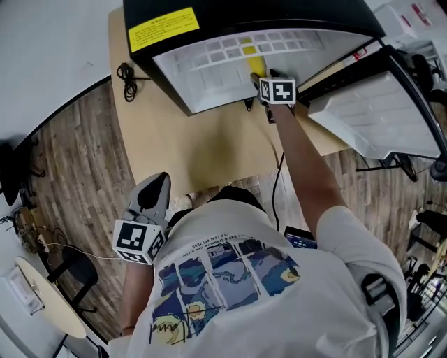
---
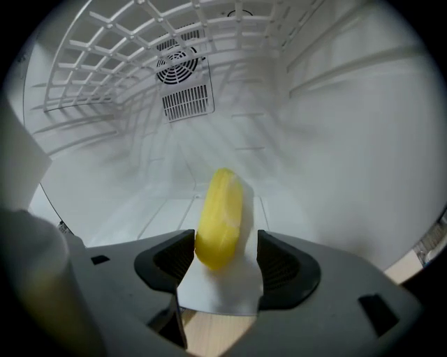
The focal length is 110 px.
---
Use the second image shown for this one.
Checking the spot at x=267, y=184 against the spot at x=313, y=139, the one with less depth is the spot at x=313, y=139.
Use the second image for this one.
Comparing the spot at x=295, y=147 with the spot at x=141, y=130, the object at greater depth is the spot at x=141, y=130.
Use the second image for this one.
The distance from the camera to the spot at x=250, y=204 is 7 inches.
